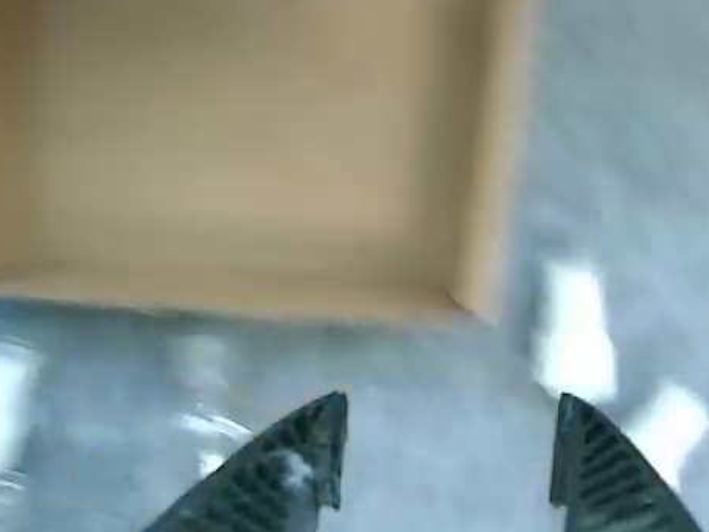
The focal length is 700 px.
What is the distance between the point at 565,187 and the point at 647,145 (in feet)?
0.094

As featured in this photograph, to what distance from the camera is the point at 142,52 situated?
227 millimetres

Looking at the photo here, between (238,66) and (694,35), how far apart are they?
14.1 cm

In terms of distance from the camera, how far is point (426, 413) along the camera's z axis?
237 millimetres

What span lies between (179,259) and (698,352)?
17.4 centimetres

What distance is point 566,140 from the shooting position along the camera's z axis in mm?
218

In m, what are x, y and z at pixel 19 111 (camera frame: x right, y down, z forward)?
(-0.102, -0.047, 0.228)

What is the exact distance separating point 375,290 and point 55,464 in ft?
0.431

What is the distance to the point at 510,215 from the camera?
223 millimetres

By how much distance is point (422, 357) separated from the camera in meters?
0.234

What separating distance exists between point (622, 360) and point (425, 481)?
0.079m

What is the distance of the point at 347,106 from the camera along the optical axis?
0.222m

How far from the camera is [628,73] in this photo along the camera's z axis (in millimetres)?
213

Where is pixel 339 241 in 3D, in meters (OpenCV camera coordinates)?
(-0.005, -0.008, 0.228)

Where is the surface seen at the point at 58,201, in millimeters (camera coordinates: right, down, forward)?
(-95, -21, 237)

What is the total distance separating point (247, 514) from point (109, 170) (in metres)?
0.164

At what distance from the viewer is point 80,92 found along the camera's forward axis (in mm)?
231

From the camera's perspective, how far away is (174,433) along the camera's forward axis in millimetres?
247
